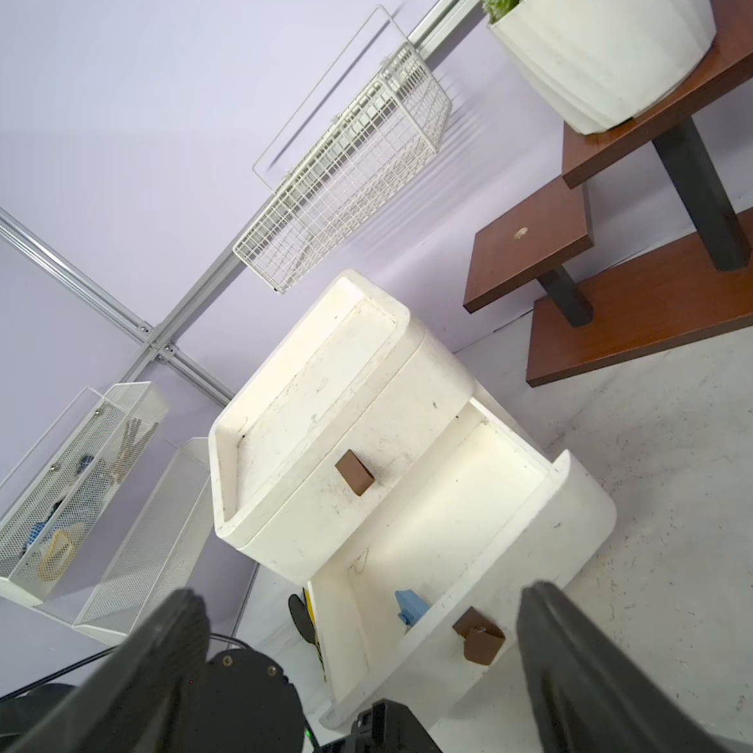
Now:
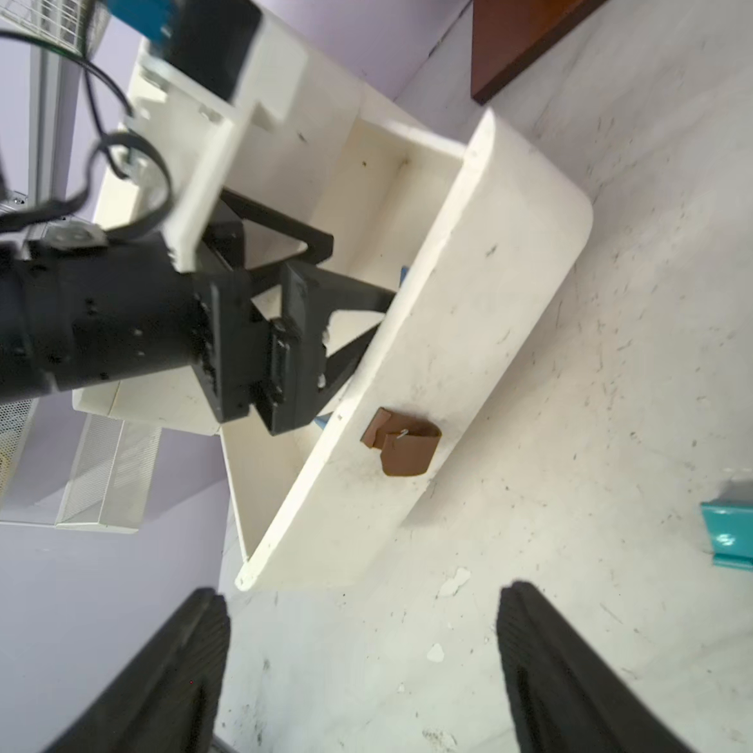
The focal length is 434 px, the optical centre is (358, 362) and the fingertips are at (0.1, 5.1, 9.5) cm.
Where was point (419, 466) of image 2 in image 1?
[487, 658]
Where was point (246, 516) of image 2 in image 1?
[333, 663]
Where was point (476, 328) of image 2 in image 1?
[540, 569]
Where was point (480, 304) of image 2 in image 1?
[545, 554]
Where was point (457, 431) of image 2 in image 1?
[513, 639]
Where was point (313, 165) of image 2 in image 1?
[436, 421]
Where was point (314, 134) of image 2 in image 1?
[441, 405]
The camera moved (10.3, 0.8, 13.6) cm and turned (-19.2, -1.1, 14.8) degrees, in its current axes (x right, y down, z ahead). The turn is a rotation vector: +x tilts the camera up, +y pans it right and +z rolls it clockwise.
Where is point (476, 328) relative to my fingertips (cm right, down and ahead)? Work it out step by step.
Match in image 1: (540, 569)
Lens distortion: small
With the camera's turn undone = (540, 569) rotated by (19.2, 1.1, -14.8) degrees = (561, 363)
Shift in x = 561 - 476 = 85 px
Pixels from centre = 561 - 358 = 203 px
Depth = (focal length * move right - pixels from centre * move ahead) / shift = (434 * 10.3 - 203 * 13.6) / 85 = (4470.2 - 2760.8) / 85 = 1709.4 / 85 = 20.1 cm
Right of the camera: about 5.5 cm
Down from the camera: about -1.4 cm
From the fingertips = (right, down, depth) - fingertips = (5.5, -1.4, 20.1) - (0.1, 5.1, 9.5) = (5.4, -6.5, 10.6) cm
Between the fingers? no
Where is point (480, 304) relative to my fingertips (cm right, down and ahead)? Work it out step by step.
Match in image 1: (545, 554)
Lens distortion: small
With the camera's turn undone = (545, 554) rotated by (19.2, 1.1, -14.8) degrees = (565, 349)
Shift in x = 565 - 480 = 85 px
Pixels from centre = 565 - 358 = 207 px
Depth = (focal length * move right - pixels from centre * move ahead) / shift = (434 * 10.3 - 207 * 13.6) / 85 = (4470.2 - 2815.2) / 85 = 1655 / 85 = 19.5 cm
Right of the camera: about 5.5 cm
Down from the camera: about -2.4 cm
From the fingertips = (right, down, depth) - fingertips = (5.5, -2.4, 19.5) - (0.1, 5.1, 9.5) = (5.4, -7.5, 10.0) cm
Between the fingers? no
